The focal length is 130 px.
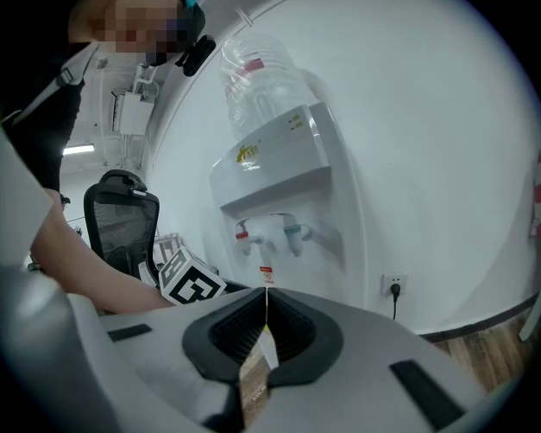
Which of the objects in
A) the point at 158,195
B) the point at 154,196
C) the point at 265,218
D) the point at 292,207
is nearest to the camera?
the point at 292,207

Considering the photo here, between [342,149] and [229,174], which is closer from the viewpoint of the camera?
[342,149]

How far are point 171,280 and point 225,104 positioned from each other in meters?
0.86

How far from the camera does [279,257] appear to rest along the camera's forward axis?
261mm

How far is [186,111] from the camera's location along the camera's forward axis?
843 millimetres

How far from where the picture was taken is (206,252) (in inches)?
35.77

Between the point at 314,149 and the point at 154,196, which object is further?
the point at 154,196

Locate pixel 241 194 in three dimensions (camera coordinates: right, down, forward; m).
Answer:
(-0.056, -0.041, 0.242)

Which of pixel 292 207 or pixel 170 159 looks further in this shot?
pixel 170 159

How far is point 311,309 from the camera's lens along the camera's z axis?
0.07m

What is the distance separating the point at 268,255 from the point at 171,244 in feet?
4.45

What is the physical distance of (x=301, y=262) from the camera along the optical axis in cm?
23.3

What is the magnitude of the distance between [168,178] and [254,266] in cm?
148.7

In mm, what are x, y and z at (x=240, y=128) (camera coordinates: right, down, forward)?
(-81, -240, 312)

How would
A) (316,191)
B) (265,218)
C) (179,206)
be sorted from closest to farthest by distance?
(316,191) < (265,218) < (179,206)

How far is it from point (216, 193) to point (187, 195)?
34.24 inches

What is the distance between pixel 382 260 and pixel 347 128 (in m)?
0.43

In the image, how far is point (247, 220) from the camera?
0.27 metres

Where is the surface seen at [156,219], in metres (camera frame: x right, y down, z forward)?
(-0.682, 0.012, 0.635)

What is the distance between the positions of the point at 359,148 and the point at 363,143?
0.063 ft

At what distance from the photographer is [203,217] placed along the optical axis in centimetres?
85.4

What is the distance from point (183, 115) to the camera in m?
0.88

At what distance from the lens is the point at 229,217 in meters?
0.30
